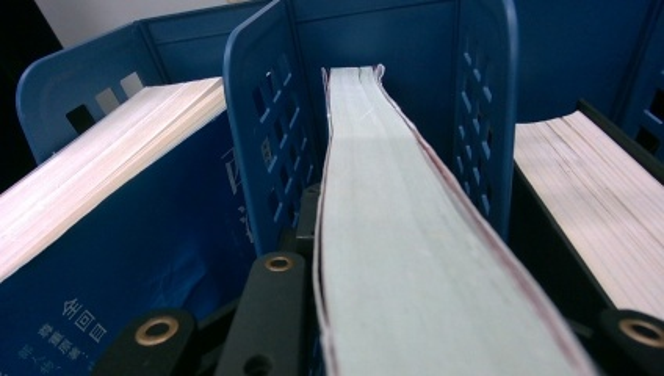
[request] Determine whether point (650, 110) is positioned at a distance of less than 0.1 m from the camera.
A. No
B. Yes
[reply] A.
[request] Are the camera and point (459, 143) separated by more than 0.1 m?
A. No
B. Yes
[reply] B.
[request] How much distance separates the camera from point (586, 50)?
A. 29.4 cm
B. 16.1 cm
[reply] B.
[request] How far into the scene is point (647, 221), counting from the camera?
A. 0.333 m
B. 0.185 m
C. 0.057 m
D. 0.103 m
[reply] D.
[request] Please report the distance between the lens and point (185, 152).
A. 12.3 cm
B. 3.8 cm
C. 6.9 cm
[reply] A.
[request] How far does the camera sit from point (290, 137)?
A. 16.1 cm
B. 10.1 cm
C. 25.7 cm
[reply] A.
